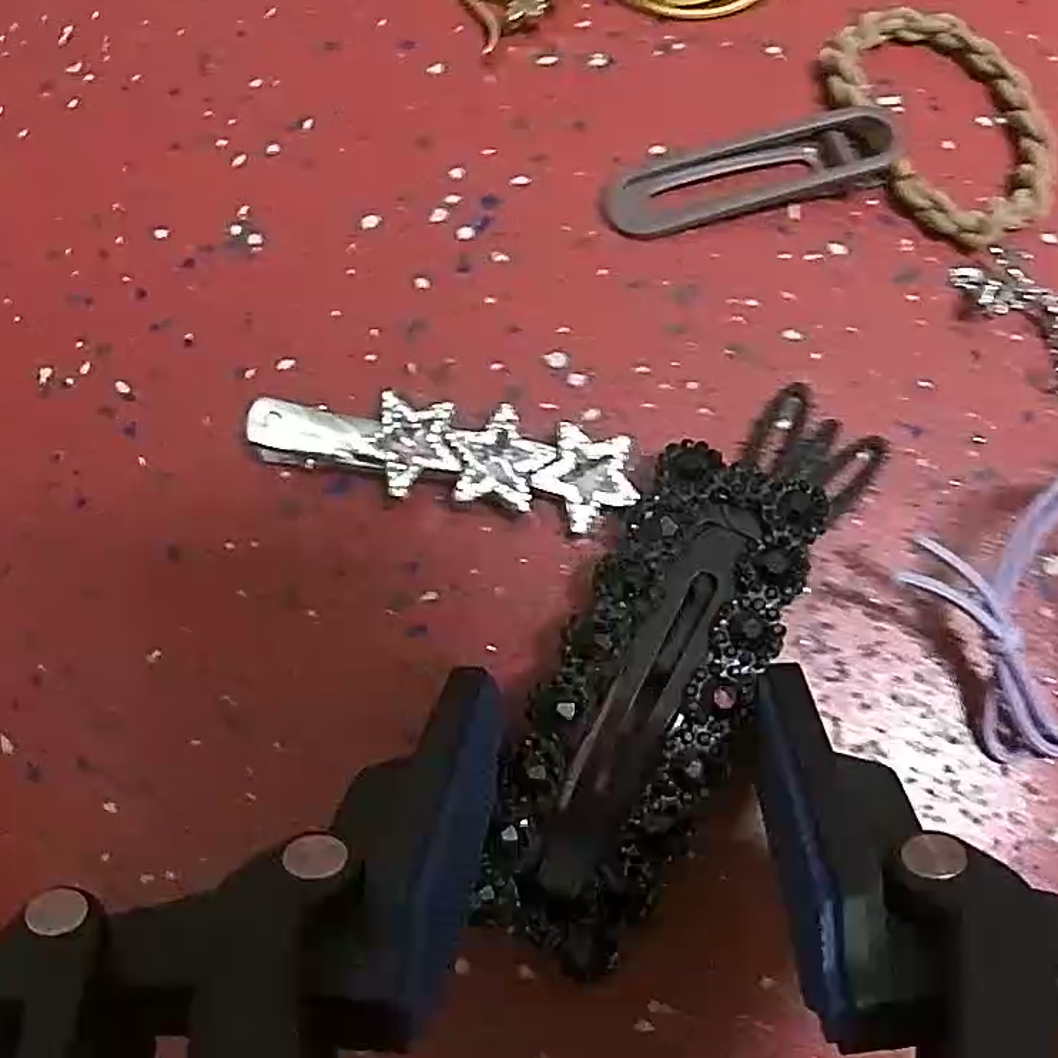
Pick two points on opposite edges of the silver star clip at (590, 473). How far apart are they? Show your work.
Actual span ≈ 1.5 cm
Endpoints: (557, 434), (618, 506)
Span in pixels = √((618 − 557)² + (506 − 434)²) = 94 px
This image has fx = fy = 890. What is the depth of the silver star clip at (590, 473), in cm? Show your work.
Depth = focal length × actual span ÷ span in pixels = 890 × 1.5 ÷ 94 = 14.2 cm
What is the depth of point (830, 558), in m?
0.142
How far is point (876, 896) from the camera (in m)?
0.073
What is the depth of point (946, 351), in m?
0.155
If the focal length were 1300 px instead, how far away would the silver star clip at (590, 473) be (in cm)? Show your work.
Depth = focal length × actual span ÷ span in pixels = 1300 × 1.5 ÷ 94 = 20.7 cm
